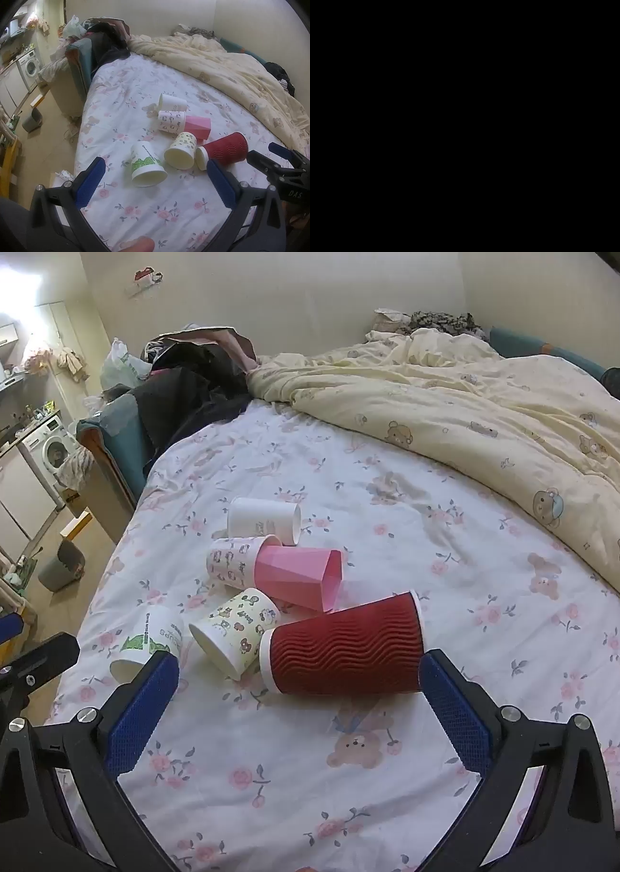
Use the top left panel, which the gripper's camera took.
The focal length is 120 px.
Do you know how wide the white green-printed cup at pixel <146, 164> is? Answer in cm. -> approximately 5.9 centimetres
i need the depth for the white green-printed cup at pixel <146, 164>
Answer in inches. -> approximately 8.0 inches
